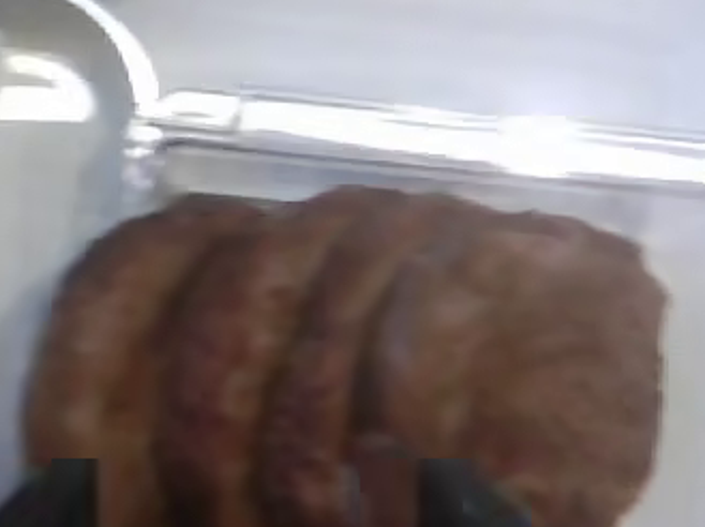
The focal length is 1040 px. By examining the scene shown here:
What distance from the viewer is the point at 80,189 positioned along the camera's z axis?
0.247 m

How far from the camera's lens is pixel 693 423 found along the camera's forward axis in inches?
10.69

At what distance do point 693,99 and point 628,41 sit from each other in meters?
0.022

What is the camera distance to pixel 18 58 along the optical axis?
24.5cm

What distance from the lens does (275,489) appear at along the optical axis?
196mm

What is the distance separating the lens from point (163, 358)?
19.2 centimetres

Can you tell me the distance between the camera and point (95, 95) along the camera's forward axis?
247 millimetres

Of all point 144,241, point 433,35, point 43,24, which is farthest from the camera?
point 433,35

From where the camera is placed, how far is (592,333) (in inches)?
9.03

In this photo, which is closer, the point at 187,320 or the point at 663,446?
the point at 187,320

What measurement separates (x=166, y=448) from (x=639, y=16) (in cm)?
16.3

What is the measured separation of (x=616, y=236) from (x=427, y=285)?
0.176ft

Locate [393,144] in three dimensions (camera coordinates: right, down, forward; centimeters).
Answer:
(0.8, -2.4, 21.5)

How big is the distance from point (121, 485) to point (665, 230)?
5.13 inches

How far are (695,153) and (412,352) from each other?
0.247 feet

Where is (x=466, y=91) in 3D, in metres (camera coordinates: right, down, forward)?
(0.028, -0.042, 0.264)

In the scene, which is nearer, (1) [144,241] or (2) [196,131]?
(1) [144,241]

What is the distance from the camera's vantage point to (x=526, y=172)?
0.219 meters

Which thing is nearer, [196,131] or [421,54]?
[196,131]

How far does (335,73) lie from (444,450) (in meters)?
0.105

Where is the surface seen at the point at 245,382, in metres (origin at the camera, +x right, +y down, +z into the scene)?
(-0.020, 0.022, 0.192)

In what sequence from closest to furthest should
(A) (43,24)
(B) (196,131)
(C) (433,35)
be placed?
1. (B) (196,131)
2. (A) (43,24)
3. (C) (433,35)

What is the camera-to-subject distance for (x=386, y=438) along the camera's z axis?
194mm
